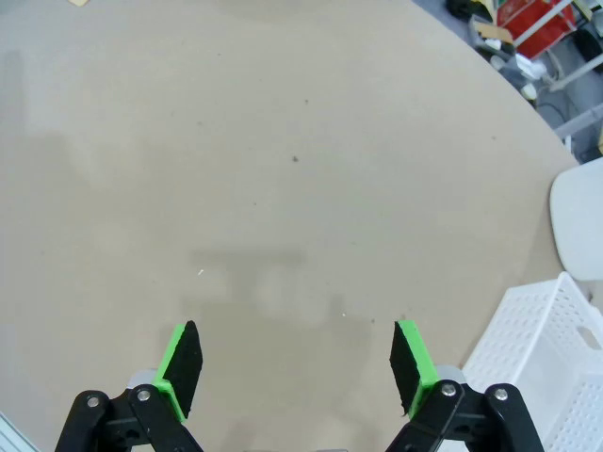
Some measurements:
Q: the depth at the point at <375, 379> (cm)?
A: The depth is 25.2 centimetres.
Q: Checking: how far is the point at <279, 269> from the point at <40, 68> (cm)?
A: Just about 30.1 centimetres.
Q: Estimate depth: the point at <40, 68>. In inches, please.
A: Looks like 9.1 inches.
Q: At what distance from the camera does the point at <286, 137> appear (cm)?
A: The point at <286, 137> sits about 26.4 centimetres away.
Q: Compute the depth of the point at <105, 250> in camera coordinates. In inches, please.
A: About 9.0 inches.
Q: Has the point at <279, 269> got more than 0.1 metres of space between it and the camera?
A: yes
